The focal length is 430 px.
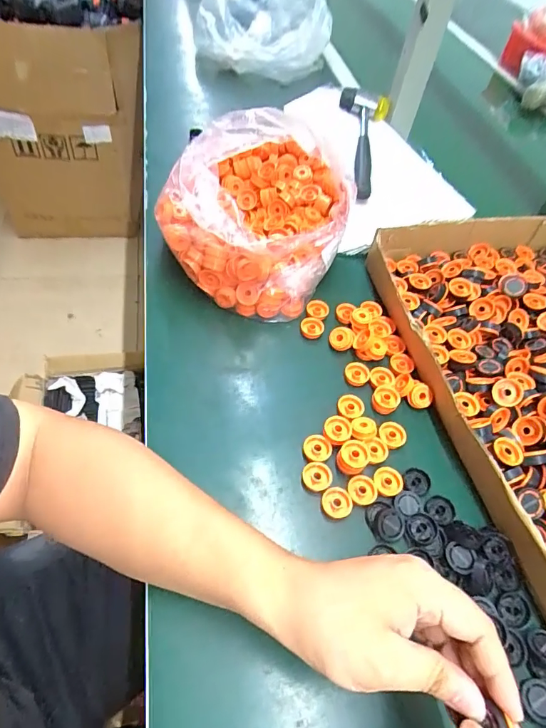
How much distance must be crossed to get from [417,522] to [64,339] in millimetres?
1467

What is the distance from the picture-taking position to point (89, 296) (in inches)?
61.56

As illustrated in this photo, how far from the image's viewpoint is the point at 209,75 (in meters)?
0.94

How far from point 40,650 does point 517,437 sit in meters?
0.48

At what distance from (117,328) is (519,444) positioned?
1.37 m

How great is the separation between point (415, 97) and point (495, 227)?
284mm

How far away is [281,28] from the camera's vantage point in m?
0.90

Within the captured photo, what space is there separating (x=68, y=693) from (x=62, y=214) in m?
1.68

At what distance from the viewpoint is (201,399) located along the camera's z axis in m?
0.43

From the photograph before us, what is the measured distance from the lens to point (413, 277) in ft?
1.69

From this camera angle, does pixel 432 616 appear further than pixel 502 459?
No

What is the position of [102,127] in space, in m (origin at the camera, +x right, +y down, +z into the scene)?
(-0.547, -0.758, 1.395)

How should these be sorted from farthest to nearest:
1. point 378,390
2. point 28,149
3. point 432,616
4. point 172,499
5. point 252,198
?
1. point 28,149
2. point 252,198
3. point 378,390
4. point 172,499
5. point 432,616

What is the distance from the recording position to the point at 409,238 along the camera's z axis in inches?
21.49

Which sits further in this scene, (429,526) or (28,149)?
(28,149)

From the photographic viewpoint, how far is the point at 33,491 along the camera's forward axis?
0.31 m

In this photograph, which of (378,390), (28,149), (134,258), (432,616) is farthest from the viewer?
(134,258)

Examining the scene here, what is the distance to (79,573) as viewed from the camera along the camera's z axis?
18.17 inches

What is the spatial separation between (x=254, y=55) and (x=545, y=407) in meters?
0.84

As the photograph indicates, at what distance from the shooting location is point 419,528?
1.191ft

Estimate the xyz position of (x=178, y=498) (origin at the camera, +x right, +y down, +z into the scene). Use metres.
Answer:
(-0.067, 0.095, 0.307)

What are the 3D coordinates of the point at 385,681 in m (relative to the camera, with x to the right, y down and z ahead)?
(0.059, 0.166, 0.227)

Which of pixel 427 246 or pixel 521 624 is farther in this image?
pixel 427 246
